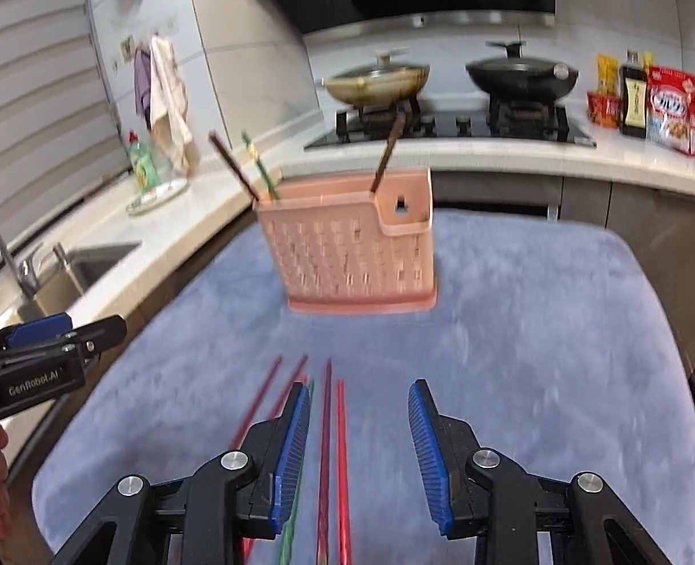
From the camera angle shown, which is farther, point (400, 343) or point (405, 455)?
point (400, 343)

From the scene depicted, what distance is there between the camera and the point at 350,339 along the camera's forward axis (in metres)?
0.385

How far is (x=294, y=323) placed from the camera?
0.425 m

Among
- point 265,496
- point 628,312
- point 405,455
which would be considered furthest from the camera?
point 628,312

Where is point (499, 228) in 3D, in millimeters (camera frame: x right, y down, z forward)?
(238, -87, 519)

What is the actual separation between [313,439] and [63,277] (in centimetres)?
84.4

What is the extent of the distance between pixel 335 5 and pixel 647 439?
1341mm

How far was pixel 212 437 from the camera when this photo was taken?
0.305m

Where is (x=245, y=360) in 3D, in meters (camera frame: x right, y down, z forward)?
(-0.117, 0.087, 0.386)

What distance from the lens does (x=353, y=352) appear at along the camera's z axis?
0.369 meters

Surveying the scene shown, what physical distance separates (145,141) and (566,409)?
4.046 feet

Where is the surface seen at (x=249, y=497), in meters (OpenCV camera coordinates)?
(-0.022, 0.047, 0.066)

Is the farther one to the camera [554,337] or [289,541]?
[554,337]

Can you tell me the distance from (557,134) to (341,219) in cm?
70.5

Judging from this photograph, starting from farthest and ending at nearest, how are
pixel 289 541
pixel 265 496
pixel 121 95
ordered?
1. pixel 121 95
2. pixel 289 541
3. pixel 265 496

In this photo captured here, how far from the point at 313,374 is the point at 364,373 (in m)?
0.053

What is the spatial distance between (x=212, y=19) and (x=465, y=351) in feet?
3.292

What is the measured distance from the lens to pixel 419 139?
0.805 m

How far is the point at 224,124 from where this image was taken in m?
0.849

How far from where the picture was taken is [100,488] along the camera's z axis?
0.853 ft

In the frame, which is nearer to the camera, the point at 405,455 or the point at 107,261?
the point at 405,455

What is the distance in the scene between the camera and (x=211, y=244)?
671mm

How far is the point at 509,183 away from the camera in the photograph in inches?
27.44
